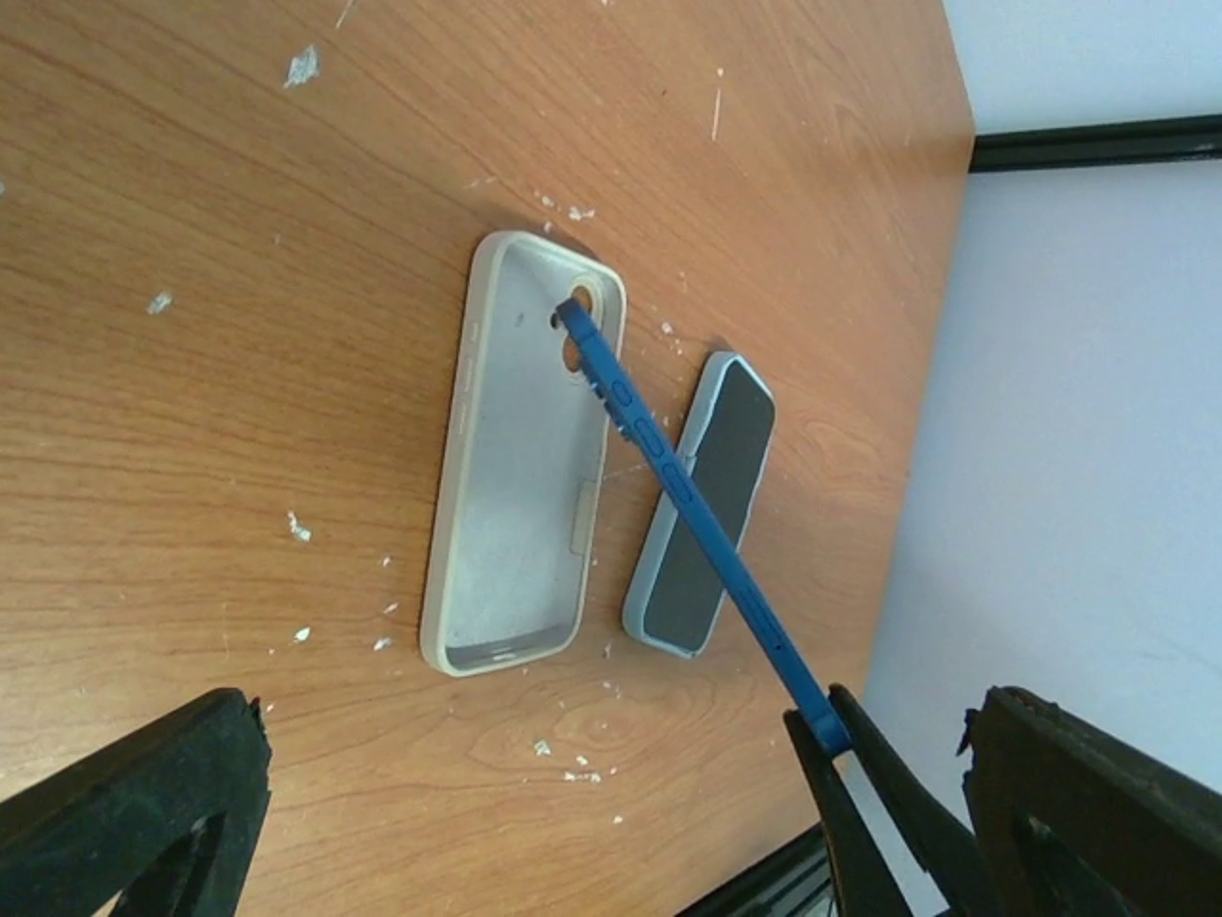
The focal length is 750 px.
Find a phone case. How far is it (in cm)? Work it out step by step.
Pixel: (527, 421)
Opposite edges: (493, 669), (555, 244)
Size in pixels = sqrt((555 - 493)^2 + (669 - 244)^2) = 429 px
Actual size ≈ 15.2 cm
Depth = focal length * actual size / size in pixels = 750 * 15.2 / 429 = 26.6 cm
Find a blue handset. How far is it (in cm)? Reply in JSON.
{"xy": [613, 386], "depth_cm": 20.6}
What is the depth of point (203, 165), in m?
0.17
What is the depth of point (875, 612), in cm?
72.3
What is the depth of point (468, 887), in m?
0.29
